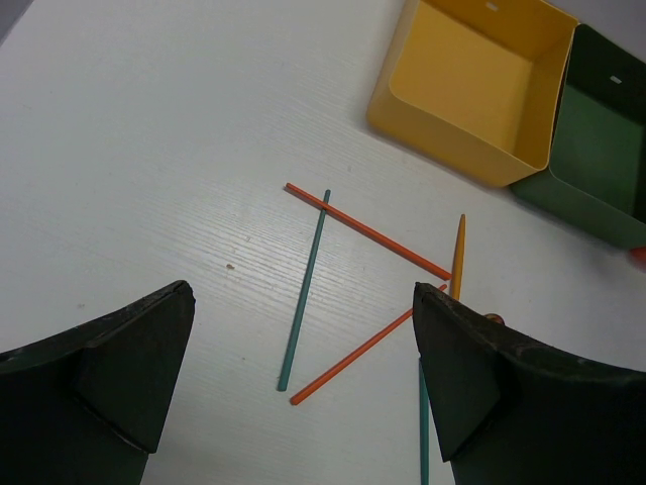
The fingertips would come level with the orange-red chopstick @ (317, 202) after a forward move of 18.7cm.
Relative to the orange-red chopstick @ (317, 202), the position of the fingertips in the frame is lower.
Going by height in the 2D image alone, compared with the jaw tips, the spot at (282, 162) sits higher.
